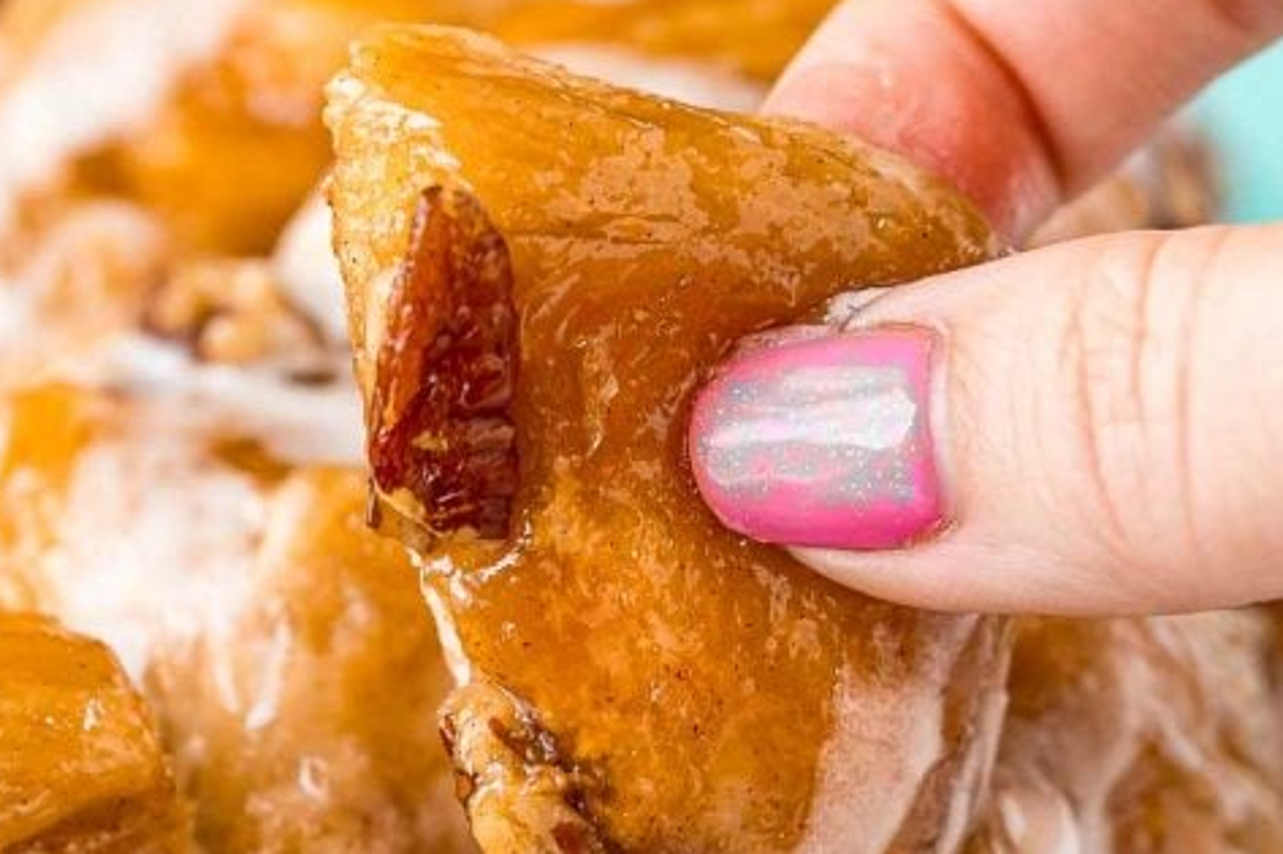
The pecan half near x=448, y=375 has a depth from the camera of 25.8 centimetres.
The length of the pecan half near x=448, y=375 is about 1.8 centimetres.
